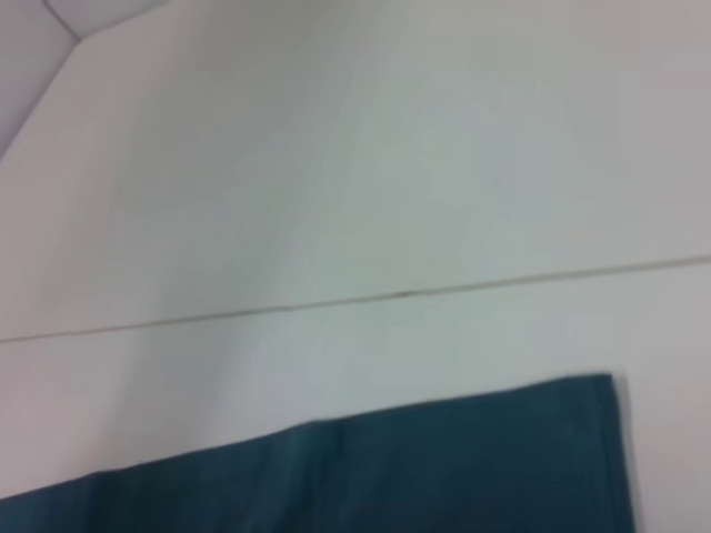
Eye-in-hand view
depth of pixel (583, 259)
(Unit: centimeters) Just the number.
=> 40.8
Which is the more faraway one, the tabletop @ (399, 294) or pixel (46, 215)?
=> pixel (46, 215)
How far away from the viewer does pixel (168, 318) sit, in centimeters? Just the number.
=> 57.3
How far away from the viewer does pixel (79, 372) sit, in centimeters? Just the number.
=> 58.7
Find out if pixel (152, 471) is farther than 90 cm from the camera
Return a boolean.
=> False
